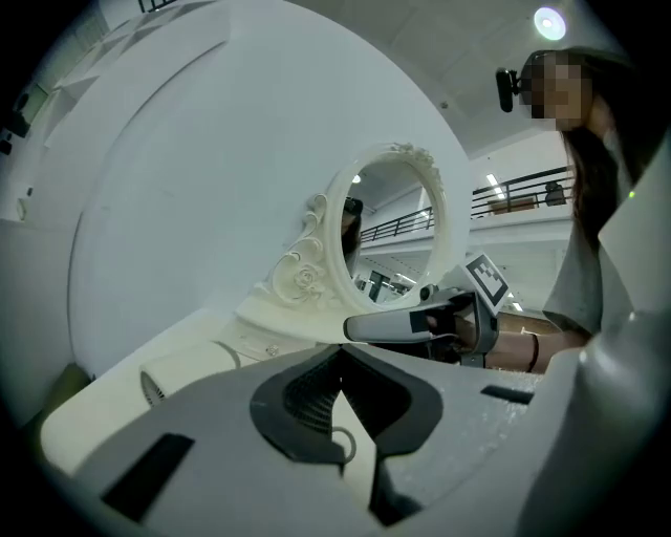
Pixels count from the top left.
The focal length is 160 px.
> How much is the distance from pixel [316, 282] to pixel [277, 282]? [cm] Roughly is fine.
10 centimetres.
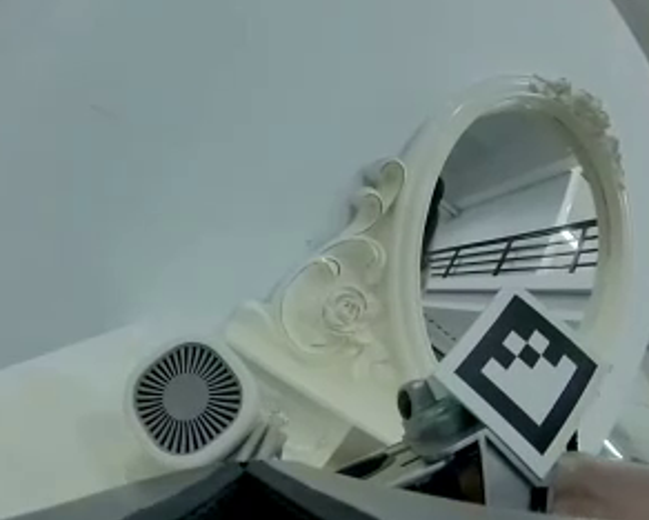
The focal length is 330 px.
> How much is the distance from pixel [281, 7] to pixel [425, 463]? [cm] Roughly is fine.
65 centimetres.
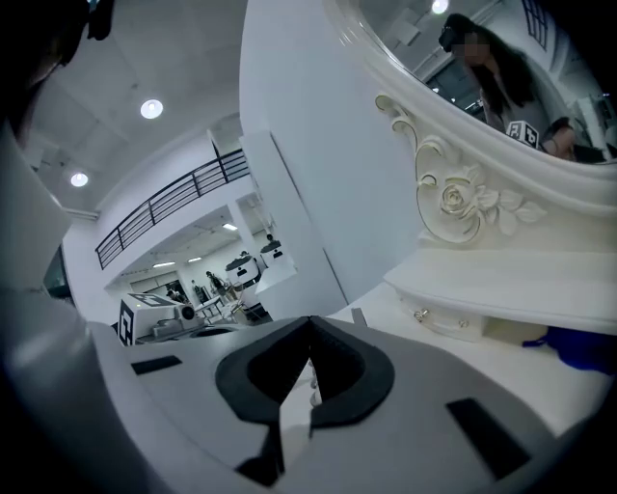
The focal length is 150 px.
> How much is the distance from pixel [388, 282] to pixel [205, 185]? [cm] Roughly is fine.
410 centimetres.
